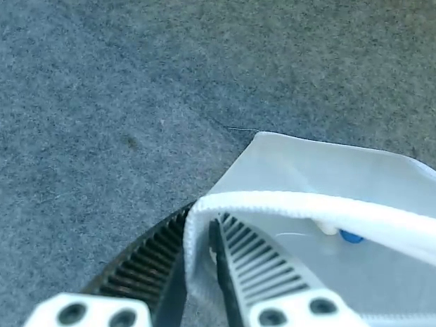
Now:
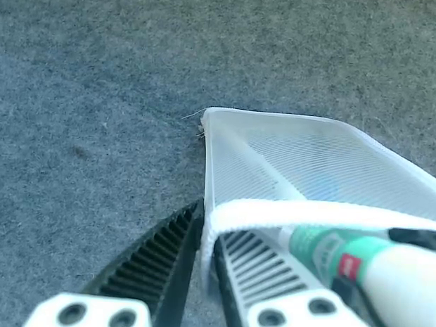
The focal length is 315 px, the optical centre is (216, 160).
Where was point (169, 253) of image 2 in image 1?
on the gripper
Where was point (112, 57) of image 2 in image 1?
[184, 58]
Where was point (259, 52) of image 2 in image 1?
[326, 90]
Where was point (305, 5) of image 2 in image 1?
[379, 56]
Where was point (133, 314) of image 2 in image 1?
on the gripper
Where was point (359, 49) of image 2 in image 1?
[423, 112]
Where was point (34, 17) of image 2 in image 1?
[119, 0]
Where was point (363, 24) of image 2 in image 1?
[431, 89]
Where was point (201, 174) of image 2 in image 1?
hidden
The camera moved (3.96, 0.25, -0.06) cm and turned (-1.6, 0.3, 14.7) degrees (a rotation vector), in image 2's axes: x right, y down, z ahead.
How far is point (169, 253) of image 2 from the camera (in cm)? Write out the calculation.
Same point in image 1: it moves with the camera, so can't triangulate
Depth by eye ≈ 10.0 cm
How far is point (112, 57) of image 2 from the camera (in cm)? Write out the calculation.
Same point in image 1: (184, 58)
Lens distortion: small
Without the rotation = (184, 58) rotated by (1.6, -0.3, -14.7) degrees = (156, 60)
Parallax in x = 156 − 112 = 44 px
Pixels from centre = 156 − 216 = -60 px
Depth = (focal length × move right − pixels from centre × move ahead) / parallax = (315 × 3.96 − (-60) × (-0.06)) / 44 = (1247.4 − 3.6) / 44 = 1243.8 / 44 = 28.3 cm
